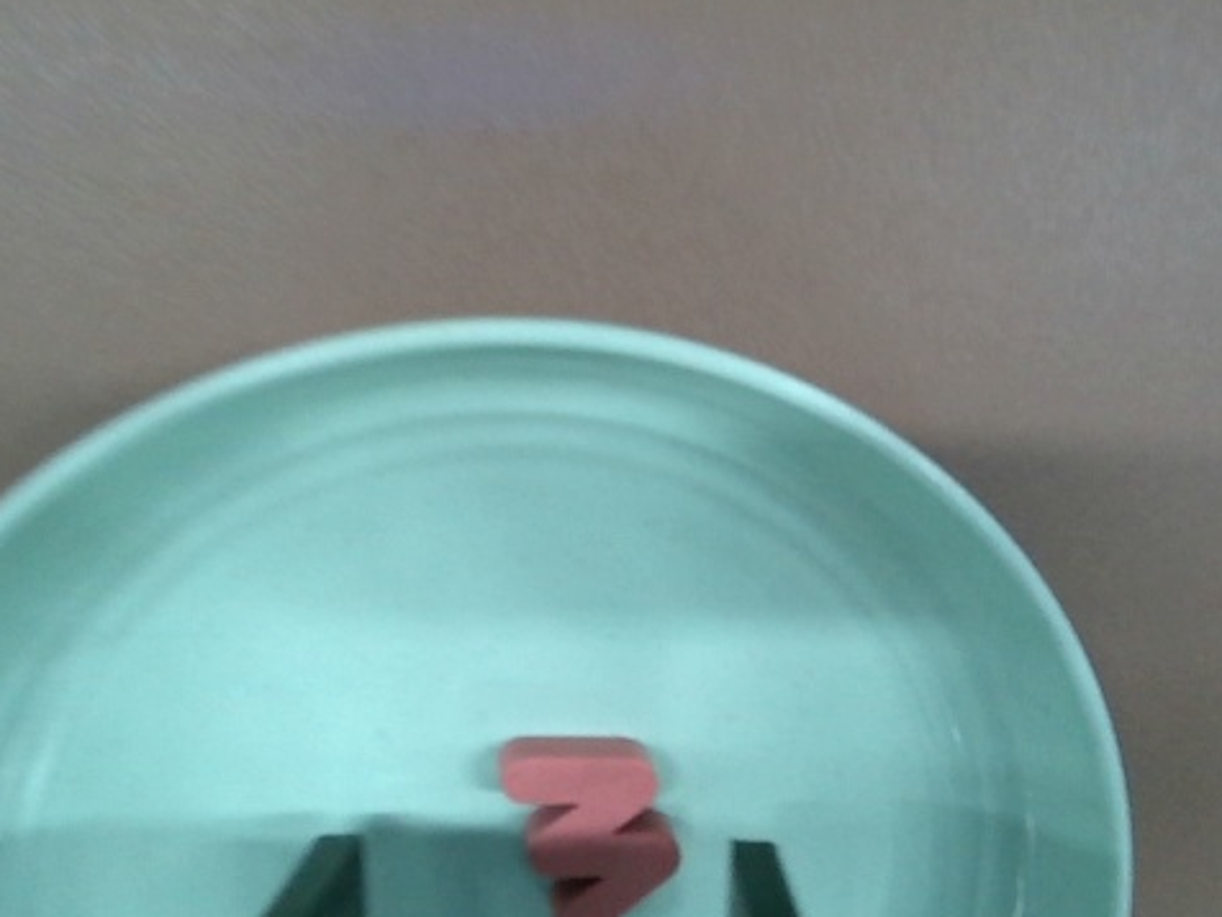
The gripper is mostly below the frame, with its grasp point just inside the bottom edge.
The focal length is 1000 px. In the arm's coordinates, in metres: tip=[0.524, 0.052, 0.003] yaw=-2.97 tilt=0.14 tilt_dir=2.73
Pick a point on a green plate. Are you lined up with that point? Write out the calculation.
Green plate: pixel (917, 579)
Going straight down, the gripper lands at: (552, 892)
Error right in the image ≈ 0.058 m
Error up in the image ≈ 0.052 m
Image right, in the arm's axes = (cos(yaw), sin(yaw)) = (cos(-2.97), sin(-2.97)) = (-0.985, -0.171)
Image up, in the arm's axes = (-sin(yaw), cos(yaw)) = (0.171, -0.985)
Move = error right × image right + error up × image up = 0.058 × (-0.985, -0.171) + 0.052 × (0.171, -0.985) = (-0.048, -0.061) m
Goal = tip + move = (0.524, 0.052) + (-0.048, -0.061) = (0.476, -0.009) m
Length of the move = √((-0.048)² + (-0.061)²) = 0.078 m
Lined up (within 0.02 m)? 0.078 ≥ 0.02, so no
